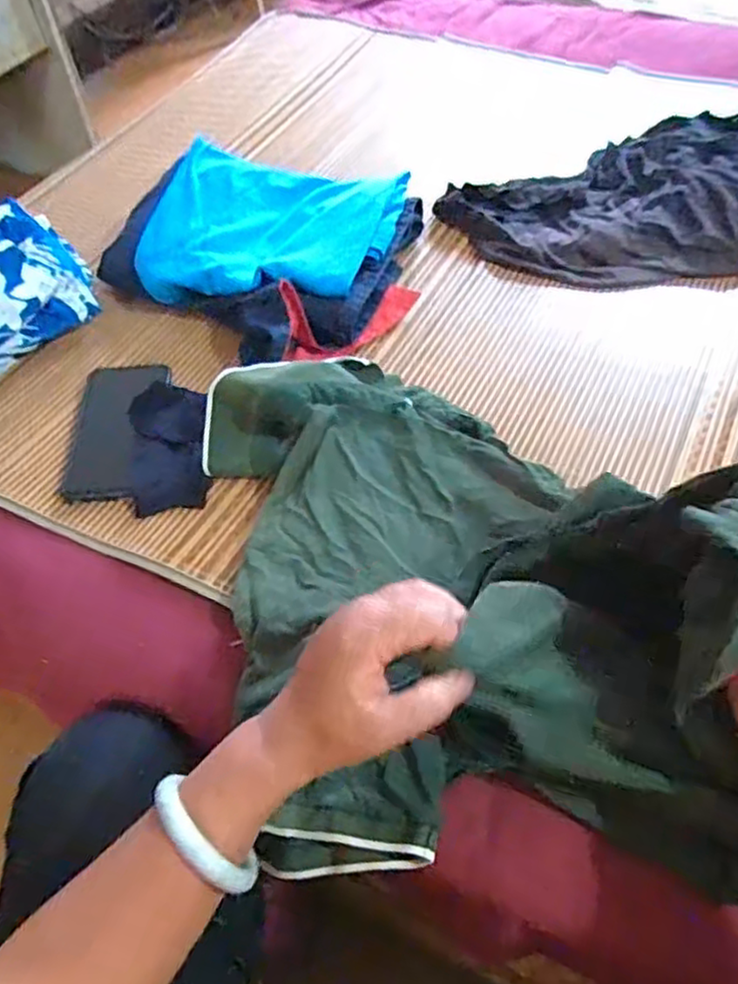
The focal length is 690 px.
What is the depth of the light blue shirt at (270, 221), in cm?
72.2
